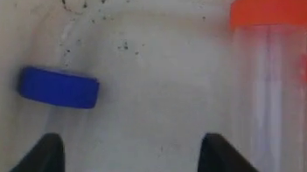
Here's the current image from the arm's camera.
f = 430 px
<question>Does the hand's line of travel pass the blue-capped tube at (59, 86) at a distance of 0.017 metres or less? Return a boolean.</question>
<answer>False</answer>
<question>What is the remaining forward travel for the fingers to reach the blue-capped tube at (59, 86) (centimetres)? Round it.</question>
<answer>About 7 centimetres.</answer>
